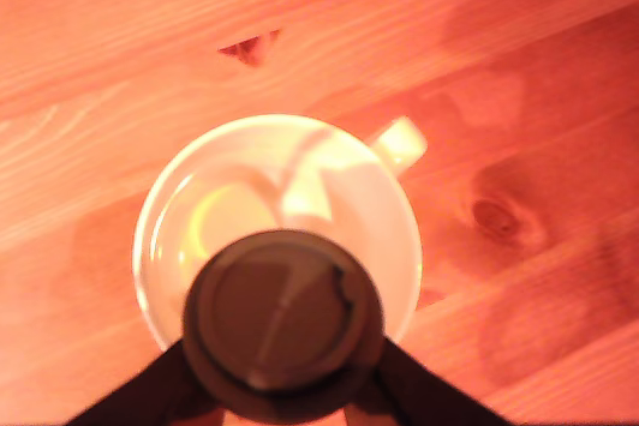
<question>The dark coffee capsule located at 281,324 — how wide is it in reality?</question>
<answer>3.4 cm</answer>
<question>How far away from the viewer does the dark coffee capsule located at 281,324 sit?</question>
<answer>9.4 cm</answer>
